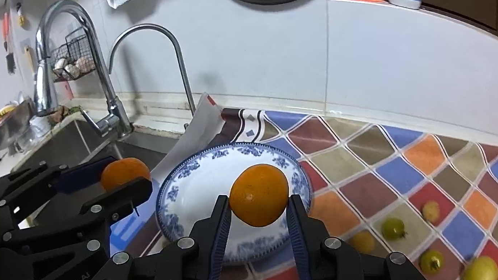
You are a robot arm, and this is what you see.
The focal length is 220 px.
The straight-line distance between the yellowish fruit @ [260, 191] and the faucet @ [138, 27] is 0.31 metres.
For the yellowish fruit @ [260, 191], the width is 0.03 metres.
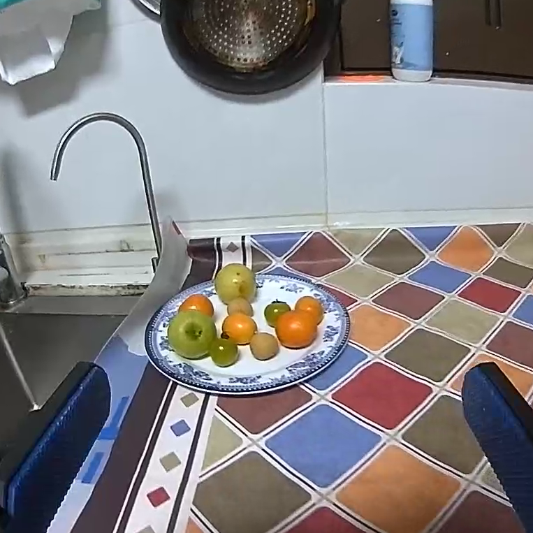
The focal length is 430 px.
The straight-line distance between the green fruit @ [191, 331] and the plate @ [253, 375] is 0.07 metres.
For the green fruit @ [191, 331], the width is 0.05 metres.
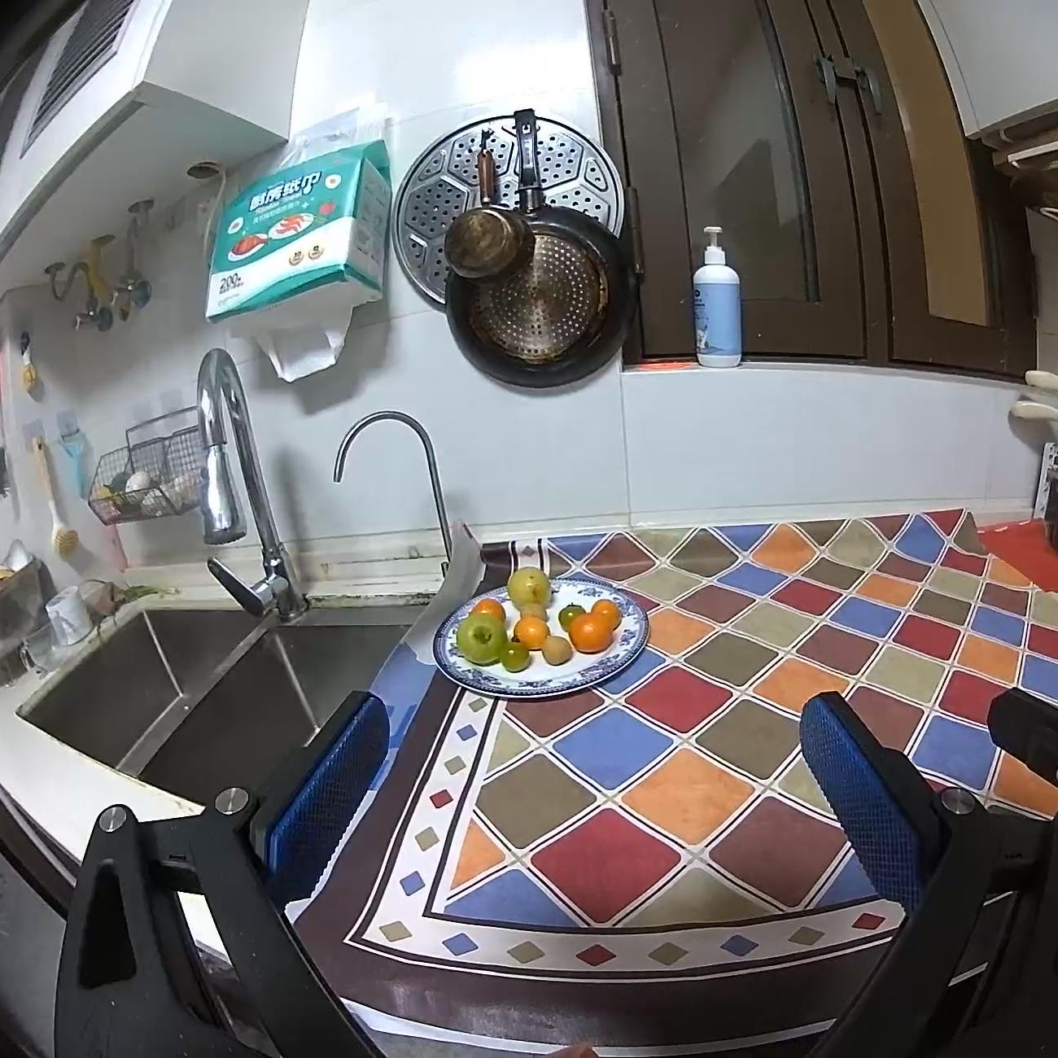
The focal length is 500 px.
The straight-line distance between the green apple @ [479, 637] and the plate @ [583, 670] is 0.10 metres.
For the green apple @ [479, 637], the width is 0.05 metres.
